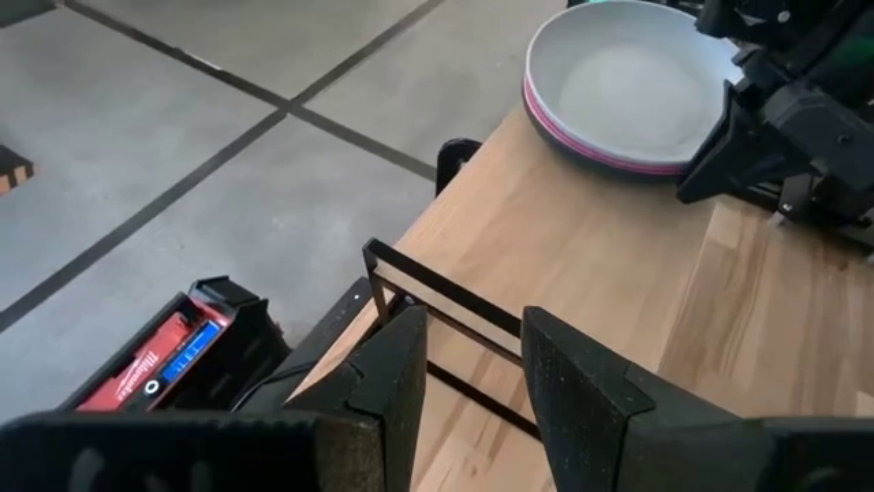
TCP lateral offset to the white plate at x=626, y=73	right by 16.4 centimeters
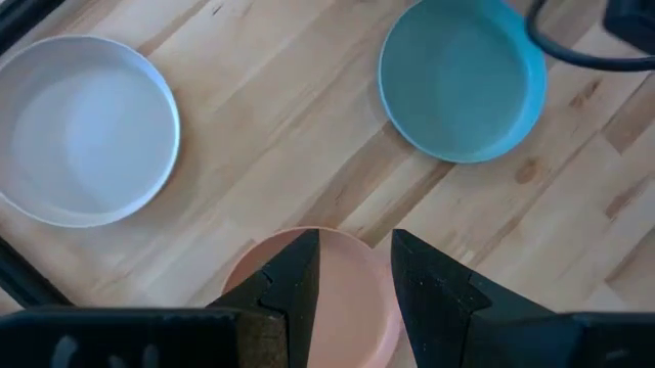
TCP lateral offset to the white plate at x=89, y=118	left by 25.5 centimeters
